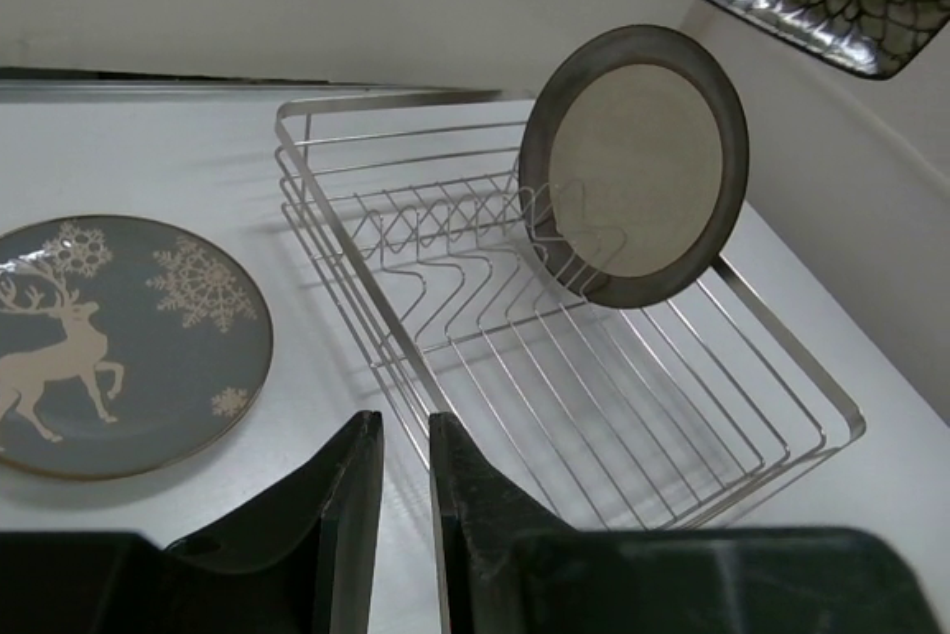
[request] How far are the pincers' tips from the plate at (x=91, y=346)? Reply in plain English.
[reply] The plate at (x=91, y=346) is 35.0cm away.
